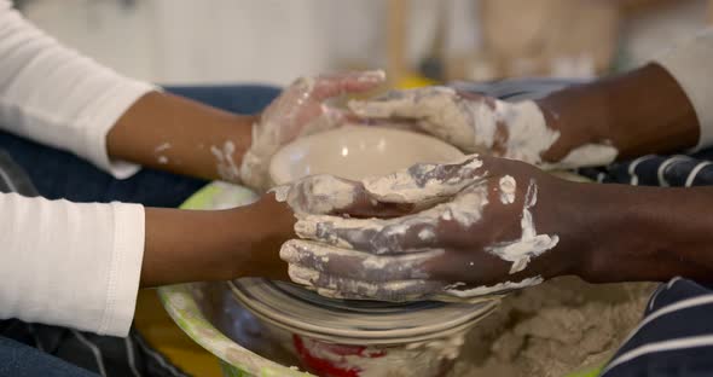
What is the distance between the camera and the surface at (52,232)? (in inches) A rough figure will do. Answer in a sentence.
From the lens, the surface at (52,232) is about 28 inches away.

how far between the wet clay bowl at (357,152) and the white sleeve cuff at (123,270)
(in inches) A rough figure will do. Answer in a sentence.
The distance from the wet clay bowl at (357,152) to the white sleeve cuff at (123,270) is 9 inches.

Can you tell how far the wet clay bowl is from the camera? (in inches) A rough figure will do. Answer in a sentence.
The distance from the camera to the wet clay bowl is 34 inches.

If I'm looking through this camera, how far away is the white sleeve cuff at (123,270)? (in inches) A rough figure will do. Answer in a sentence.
The z-distance from the camera to the white sleeve cuff at (123,270) is 28 inches.

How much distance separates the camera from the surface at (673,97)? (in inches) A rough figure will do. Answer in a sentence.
The surface at (673,97) lies at roughly 35 inches from the camera.

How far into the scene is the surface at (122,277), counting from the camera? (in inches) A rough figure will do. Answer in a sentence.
The distance between the lens and the surface at (122,277) is 28 inches.

